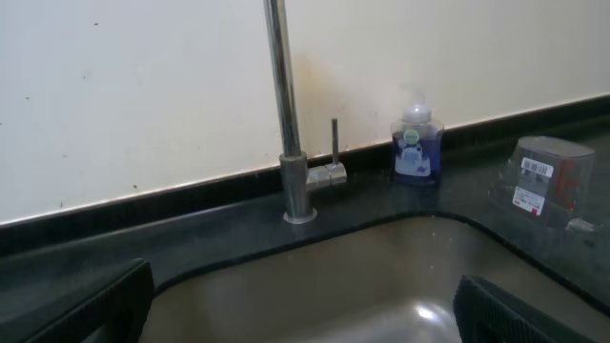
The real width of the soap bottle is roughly 7.2 cm.
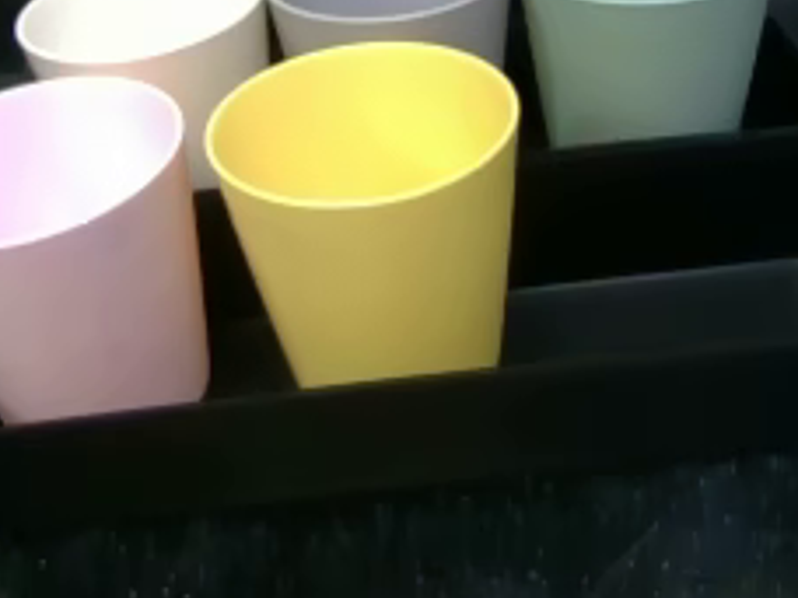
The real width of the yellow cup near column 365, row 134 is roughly 6.4 cm.
